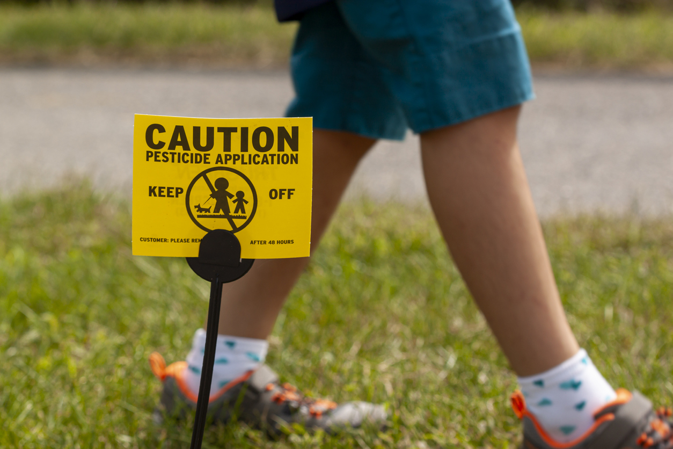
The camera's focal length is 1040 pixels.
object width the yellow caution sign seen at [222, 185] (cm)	11.9
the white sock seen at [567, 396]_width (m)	0.066
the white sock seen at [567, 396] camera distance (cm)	87.5
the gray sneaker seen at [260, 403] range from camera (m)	0.983
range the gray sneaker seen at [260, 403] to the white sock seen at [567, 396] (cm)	28.8
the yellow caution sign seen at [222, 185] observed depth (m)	0.693
